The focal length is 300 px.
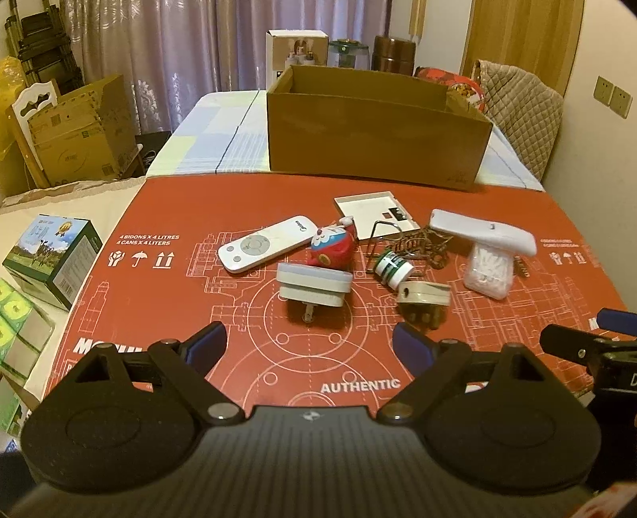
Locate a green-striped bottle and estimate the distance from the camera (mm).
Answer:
(392, 269), 288 mm

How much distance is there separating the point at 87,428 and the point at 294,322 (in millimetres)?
235

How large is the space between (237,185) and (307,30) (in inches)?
18.65

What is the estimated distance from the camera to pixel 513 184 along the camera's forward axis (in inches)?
18.87

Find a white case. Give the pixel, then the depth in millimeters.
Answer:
(483, 235), 310 millimeters

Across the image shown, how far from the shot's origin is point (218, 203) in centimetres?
39.7

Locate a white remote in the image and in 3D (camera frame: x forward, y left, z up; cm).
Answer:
[263,247], at (31.7, 5.1, 0.7)

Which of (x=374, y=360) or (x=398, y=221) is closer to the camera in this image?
(x=374, y=360)

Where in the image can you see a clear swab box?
(487, 272)

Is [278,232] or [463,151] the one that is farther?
[463,151]

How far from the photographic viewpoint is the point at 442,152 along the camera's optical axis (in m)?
0.397

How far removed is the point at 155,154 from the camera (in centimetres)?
135.0

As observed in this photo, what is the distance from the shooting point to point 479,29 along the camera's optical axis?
0.577 m

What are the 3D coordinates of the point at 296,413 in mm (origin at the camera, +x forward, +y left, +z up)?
(60, 3, -36)

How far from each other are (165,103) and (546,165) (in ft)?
6.341

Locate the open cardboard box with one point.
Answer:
(374,139)

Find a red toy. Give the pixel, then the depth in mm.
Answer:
[332,249], 288 mm

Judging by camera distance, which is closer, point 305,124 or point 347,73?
point 305,124

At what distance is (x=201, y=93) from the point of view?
1.431 m

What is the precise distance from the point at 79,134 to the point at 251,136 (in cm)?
86.2

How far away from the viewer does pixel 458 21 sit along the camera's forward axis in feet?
2.041

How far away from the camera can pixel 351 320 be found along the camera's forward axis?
27.7cm

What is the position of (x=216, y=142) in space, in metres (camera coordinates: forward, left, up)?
(0.522, 0.181, 0.214)
